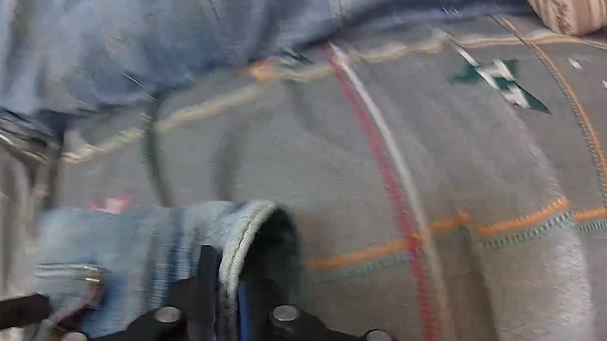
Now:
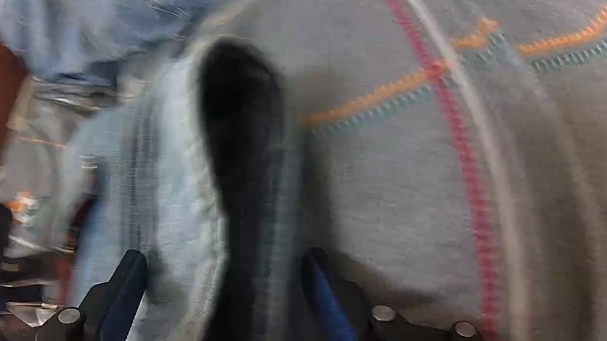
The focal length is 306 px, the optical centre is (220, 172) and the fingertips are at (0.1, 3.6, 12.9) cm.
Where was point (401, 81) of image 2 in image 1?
[383, 245]
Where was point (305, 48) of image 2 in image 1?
[295, 187]
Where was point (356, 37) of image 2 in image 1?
[344, 191]
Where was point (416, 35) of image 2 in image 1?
[400, 205]
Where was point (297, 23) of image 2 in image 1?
[285, 154]
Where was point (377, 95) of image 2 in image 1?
[361, 254]
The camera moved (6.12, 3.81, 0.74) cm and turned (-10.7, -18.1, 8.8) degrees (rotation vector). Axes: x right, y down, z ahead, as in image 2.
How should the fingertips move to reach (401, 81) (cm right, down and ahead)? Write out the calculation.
In image 1: (383, 245)
Lens distortion: large, but it has little effect on this depth
With the camera's turn undone = (383, 245) rotated by (10.7, 18.1, -8.8) degrees = (540, 157)
Shift in x = 540 − 401 = 139 px
Pixels from centre = 540 − 220 = 320 px
Depth = (focal length × move right − pixels from centre × move ahead) ÷ shift = (306 × 6.12 − 320 × 0.74) ÷ 139 = (1872.72 − 236.8) ÷ 139 = 1635.92 ÷ 139 = 11.8 cm
Right of the camera ≈ 8.4 cm
Down from the camera ≈ -4.2 cm
From the fingertips = (right, down, depth) − fingertips = (8.4, -4.2, 11.8) − (0.1, 3.6, 12.9) = (8.3, -7.8, -1.1) cm
If I closed now, would that point be between the fingertips? no
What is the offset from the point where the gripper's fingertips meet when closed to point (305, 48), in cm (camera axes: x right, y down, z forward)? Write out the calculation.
In image 1: (295, 187)
Lens distortion: large, but it has little effect on this depth
With the camera's turn undone = (295, 187) rotated by (10.7, 18.1, -8.8) degrees = (409, 105)
Shift in x = 409 − 305 = 104 px
Pixels from centre = 409 − 220 = 189 px
Depth = (focal length × move right − pixels from centre × move ahead) ÷ shift = (306 × 6.12 − 189 × 0.74) ÷ 104 = (1872.72 − 139.86) ÷ 104 = 1732.86 ÷ 104 = 16.7 cm
Right of the camera ≈ 5.1 cm
Down from the camera ≈ -7.3 cm
From the fingertips = (right, down, depth) − fingertips = (5.1, -7.3, 16.7) − (0.1, 3.6, 12.9) = (5.0, -10.9, 3.8) cm
If I closed now, would that point be between the fingertips? no
